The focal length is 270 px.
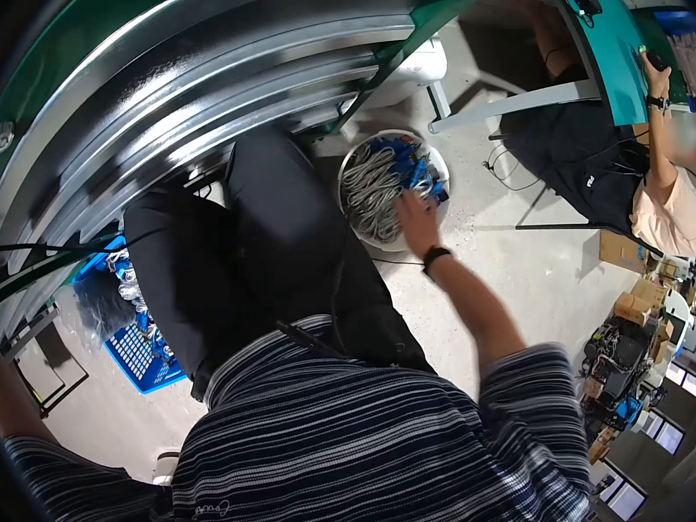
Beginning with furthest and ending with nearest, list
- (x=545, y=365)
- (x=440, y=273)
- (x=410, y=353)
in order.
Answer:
1. (x=440, y=273)
2. (x=410, y=353)
3. (x=545, y=365)

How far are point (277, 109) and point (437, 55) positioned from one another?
0.441 meters

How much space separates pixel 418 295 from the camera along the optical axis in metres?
1.091

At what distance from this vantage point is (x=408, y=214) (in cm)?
54.5

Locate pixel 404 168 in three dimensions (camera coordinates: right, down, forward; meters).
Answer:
(0.130, -0.217, 0.593)

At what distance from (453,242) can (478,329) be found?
769mm

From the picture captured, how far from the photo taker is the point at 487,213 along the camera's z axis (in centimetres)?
107.7

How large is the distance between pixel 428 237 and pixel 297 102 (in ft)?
1.193

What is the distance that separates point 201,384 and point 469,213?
1.108m

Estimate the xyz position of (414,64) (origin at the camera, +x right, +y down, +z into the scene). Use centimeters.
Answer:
(14.7, -47.8, 50.4)

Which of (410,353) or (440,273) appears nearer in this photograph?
(410,353)

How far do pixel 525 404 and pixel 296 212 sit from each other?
375 mm

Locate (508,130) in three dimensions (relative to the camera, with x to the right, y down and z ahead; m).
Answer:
(0.685, -0.577, 0.907)

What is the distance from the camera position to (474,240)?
1.079 m

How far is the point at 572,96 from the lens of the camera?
32.1 cm

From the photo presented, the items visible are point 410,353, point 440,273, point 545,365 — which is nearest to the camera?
point 545,365

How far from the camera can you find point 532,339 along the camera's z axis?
1.354m

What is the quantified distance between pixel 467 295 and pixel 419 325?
0.792 metres

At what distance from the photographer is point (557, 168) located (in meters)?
0.714

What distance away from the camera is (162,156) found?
0.325 meters

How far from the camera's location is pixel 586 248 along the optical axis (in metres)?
1.345
